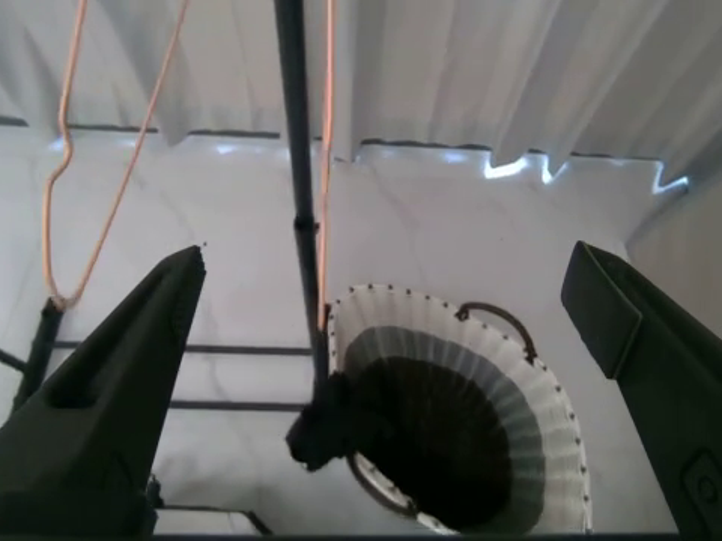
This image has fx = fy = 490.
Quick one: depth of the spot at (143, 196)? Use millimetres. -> Somewhere near 1441 mm.
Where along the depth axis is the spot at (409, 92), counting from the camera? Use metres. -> Its depth is about 1.377 m.
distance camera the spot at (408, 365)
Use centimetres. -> Roughly 110.8 cm from the viewpoint.
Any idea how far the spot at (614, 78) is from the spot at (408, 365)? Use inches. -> Looks like 34.7 in.
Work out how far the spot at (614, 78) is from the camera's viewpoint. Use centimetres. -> Close to 122.2 cm.
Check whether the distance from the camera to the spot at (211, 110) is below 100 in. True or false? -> true
